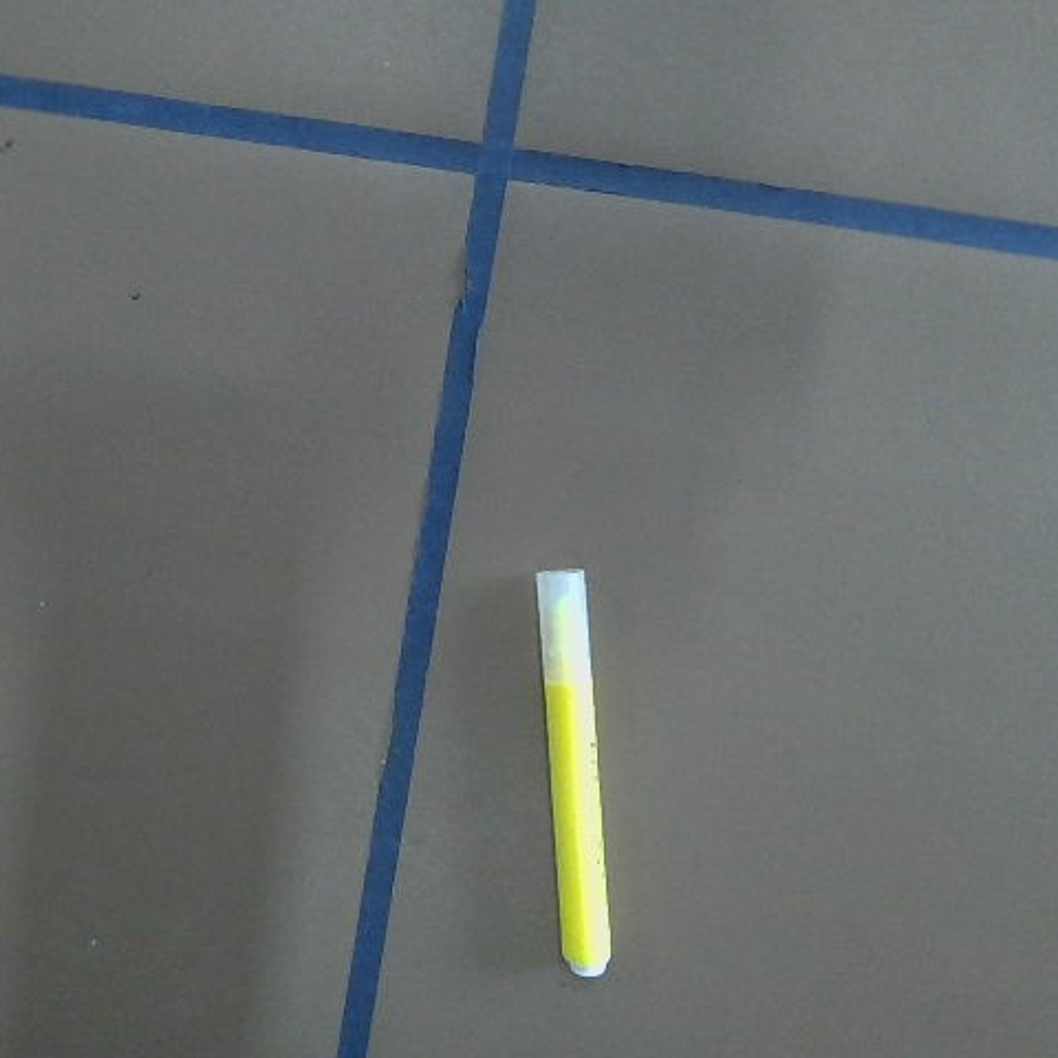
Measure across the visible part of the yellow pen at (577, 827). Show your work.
Actual size ≈ 13.2 cm
Edge pixels: (560, 572), (588, 975)
Size in pixels = sqrt((588 - 560)^2 + (975 - 572)^2) = 404 px
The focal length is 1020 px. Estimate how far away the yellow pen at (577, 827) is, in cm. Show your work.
Distance from the camera = focal length * actual size / size in pixels = 1020 * 13.2 / 404 = 33.3 cm
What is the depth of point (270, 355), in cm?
33.6
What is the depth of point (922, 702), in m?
0.34
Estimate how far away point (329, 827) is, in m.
0.34
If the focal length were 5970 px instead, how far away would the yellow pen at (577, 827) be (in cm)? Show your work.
Distance from the camera = focal length * actual size / size in pixels = 5970 * 13.2 / 404 = 195.1 cm
